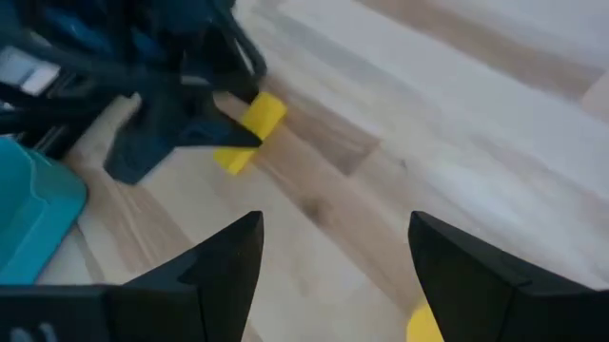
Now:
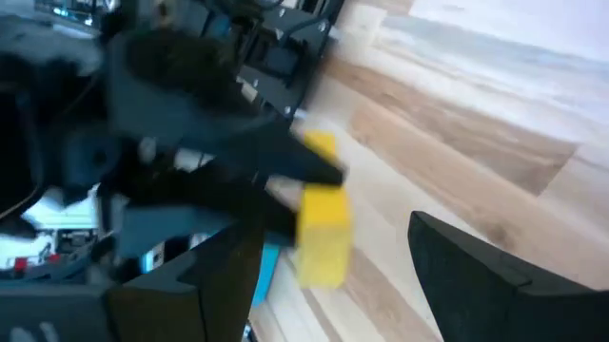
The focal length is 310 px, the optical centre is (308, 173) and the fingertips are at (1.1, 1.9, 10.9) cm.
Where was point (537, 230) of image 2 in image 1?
[343, 206]
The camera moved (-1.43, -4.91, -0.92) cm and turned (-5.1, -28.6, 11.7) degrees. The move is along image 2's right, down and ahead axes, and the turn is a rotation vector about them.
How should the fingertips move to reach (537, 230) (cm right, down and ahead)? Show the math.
In image 1: (343, 206)
Lens distortion: small
Without the rotation = (343, 206) rotated by (5.1, 28.6, -11.7) degrees = (528, 154)
Shift in y = 154 - 230 = -76 px
Pixels from centre = 154 - 173 = -19 px
Depth = (focal length · move down - pixels from centre · move ahead) / shift = (310 · (-4.91) - (-19) · (-0.92)) / (-76) = (-1522.1 - 17.48) / (-76) = -1539.58 / (-76) = 20.3 cm
Right of the camera ≈ 15.2 cm
Down from the camera ≈ 3.8 cm
Offset = (right, down, depth) - fingertips = (15.2, 3.8, 20.3) - (1.1, 1.9, 10.9) = (14.1, 1.9, 9.4) cm
Would the fingertips close on that exact spot? no
